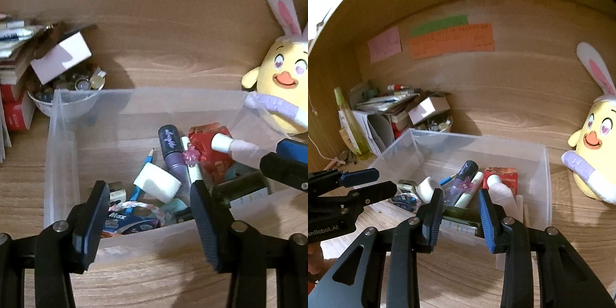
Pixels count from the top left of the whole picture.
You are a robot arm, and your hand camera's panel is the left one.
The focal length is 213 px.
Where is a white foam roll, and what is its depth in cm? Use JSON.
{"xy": [157, 183], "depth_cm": 18.8}
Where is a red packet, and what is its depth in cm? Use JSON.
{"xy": [206, 143], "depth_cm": 25.7}
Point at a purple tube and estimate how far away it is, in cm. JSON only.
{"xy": [173, 154], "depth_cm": 23.8}
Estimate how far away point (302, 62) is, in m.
0.266
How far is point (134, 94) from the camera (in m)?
0.233
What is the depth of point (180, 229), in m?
0.123
